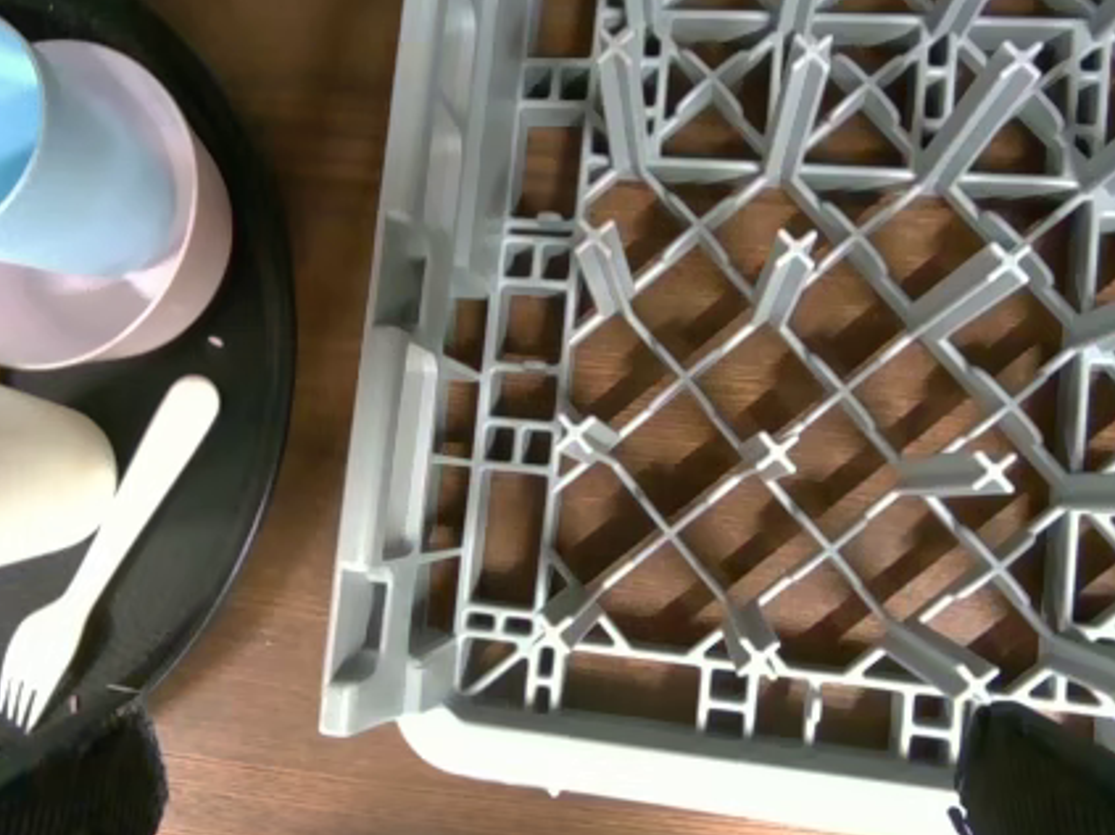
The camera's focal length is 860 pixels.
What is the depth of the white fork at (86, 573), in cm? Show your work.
Physical size ≈ 15.9 cm
Edge pixels: (6, 712), (202, 377)
Size in the image = √((202 − 6)² + (712 − 377)²) = 388 px
Depth = focal length × physical size ÷ size in the image = 860 × 15.9 ÷ 388 = 35.2 cm
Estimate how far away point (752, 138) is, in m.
0.30
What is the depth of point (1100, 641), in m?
0.29
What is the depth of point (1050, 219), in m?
0.29
